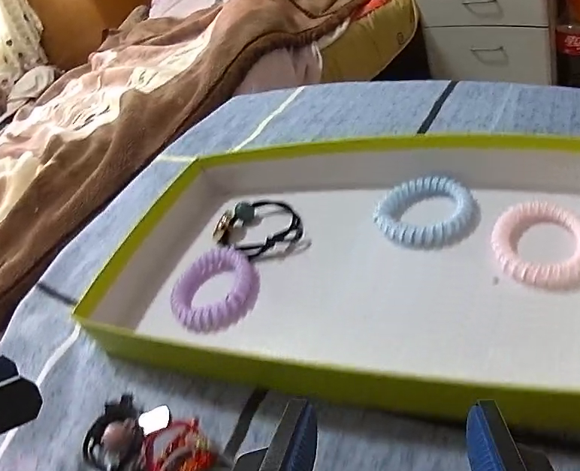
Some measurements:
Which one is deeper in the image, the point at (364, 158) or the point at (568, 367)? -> The point at (364, 158)
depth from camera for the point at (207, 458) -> 16.8cm
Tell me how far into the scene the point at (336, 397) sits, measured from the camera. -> 17.1cm
